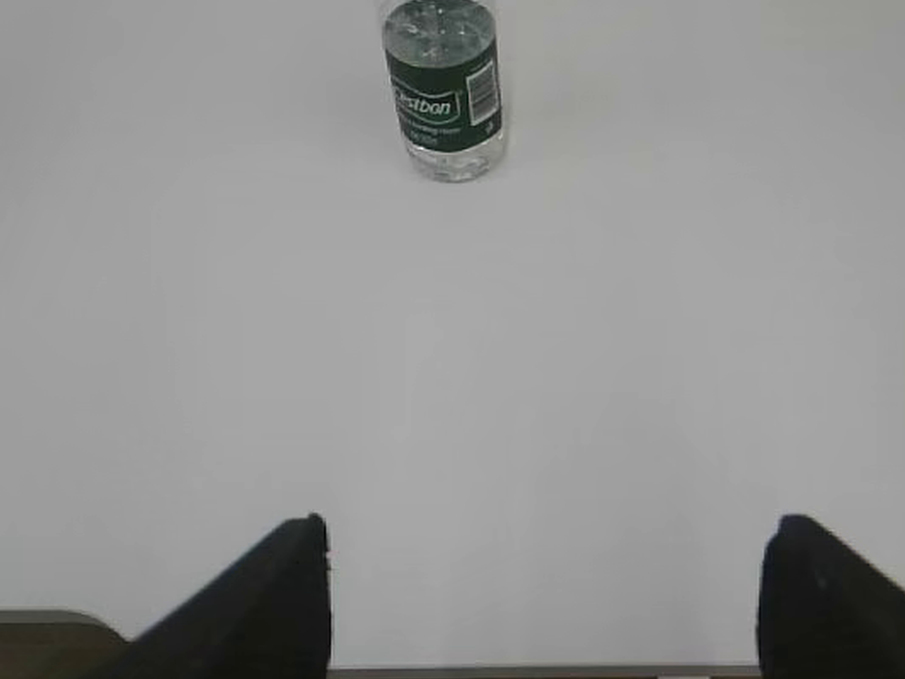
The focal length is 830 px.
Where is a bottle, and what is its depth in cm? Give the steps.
Position in the image: (444, 87)
Opposite edges: (393, 90), (500, 82)
Apparent size = sqrt((500 - 393)^2 + (90 - 82)^2) = 107 px
Real size: about 5.5 cm
Depth = focal length * real size / apparent size = 830 * 5.5 / 107 = 42.7 cm
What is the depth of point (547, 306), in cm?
41.9
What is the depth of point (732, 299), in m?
0.420
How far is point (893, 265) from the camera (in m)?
0.430
